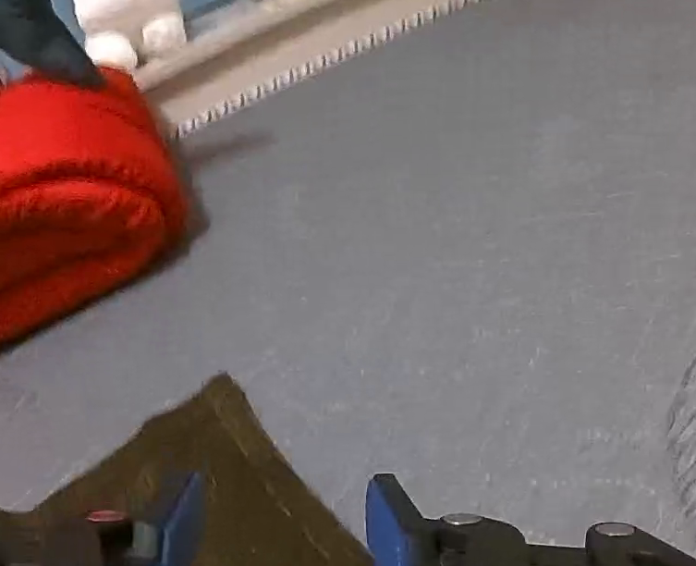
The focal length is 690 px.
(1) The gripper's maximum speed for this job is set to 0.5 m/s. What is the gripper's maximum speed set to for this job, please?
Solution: 0.5 m/s
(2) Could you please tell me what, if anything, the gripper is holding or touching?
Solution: The gripper does not appear to be holding anything, though a dark brown cloth lies beneath or near its left finger.
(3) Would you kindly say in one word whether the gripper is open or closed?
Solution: Open
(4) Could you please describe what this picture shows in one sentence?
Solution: A gripper with blue-tipped fingers is above a grey surface with a dark brown cloth near it, a folded red fabric item at the left, and a pale edge with a ridged trim at the top.
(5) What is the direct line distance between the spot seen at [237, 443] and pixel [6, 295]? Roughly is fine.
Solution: 43 centimetres
